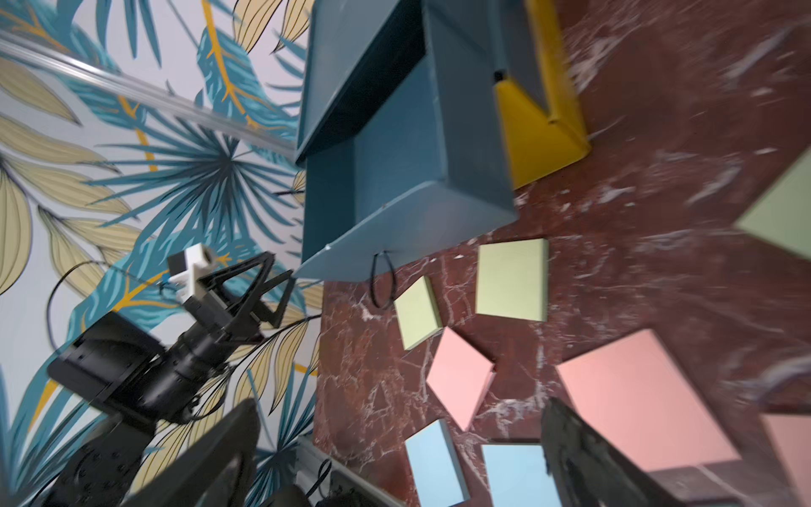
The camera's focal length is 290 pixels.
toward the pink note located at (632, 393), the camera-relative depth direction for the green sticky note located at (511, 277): closer
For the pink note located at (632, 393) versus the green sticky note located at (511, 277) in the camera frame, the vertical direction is down.
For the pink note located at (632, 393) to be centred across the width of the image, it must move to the left.
